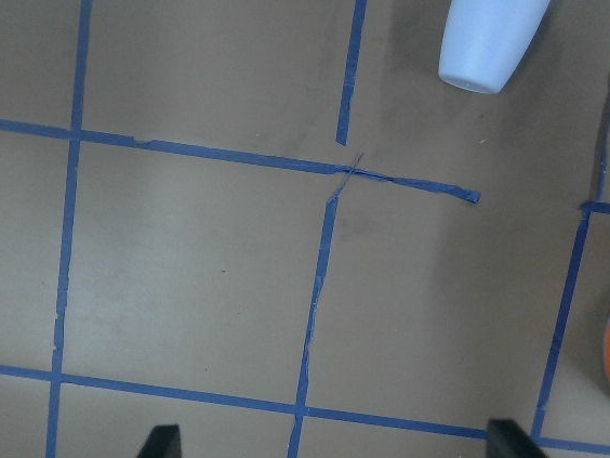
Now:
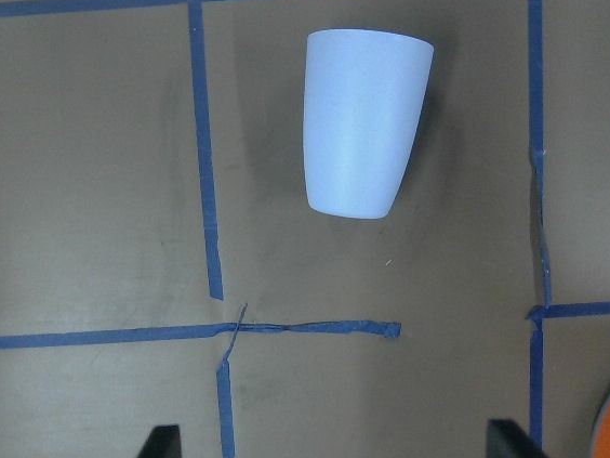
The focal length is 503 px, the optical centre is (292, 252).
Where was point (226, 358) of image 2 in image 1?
[337, 194]
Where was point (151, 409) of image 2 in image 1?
[268, 225]
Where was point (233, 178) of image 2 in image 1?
[376, 48]
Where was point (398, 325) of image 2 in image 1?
[478, 194]
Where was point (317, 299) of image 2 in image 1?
[419, 160]
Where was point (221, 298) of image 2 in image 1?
[343, 144]
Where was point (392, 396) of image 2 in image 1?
[460, 252]
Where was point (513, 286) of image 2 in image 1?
[574, 180]
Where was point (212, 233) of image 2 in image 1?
[349, 89]
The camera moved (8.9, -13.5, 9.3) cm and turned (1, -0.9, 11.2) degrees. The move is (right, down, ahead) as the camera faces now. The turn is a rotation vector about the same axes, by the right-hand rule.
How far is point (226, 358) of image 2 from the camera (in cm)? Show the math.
Same point in image 1: (337, 194)
Lens distortion: small
With the camera's turn undone = (337, 194) rotated by (-1, 0.9, -11.2) degrees = (334, 194)
Parallax in y = 194 - 358 = -164 px
Pixels from centre = 194 - 252 = -58 px
Depth = (focal length * move down - pixels from centre * move ahead) / parallax = (503 * (-13.5) - (-58) * 9.3) / (-164) = (-6790.5 - (-539.4)) / (-164) = -6251.1 / (-164) = 38.1 cm
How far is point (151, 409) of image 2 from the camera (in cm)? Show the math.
Same point in image 1: (268, 225)
Lens distortion: small
With the camera's turn undone = (268, 225) rotated by (-1, 0.9, -11.2) degrees = (272, 238)
Parallax in y = 238 - 409 = -171 px
Pixels from centre = 238 - 252 = -14 px
Depth = (focal length * move down - pixels from centre * move ahead) / parallax = (503 * (-13.5) - (-14) * 9.3) / (-171) = (-6790.5 - (-130.2)) / (-171) = -6660.3 / (-171) = 38.9 cm
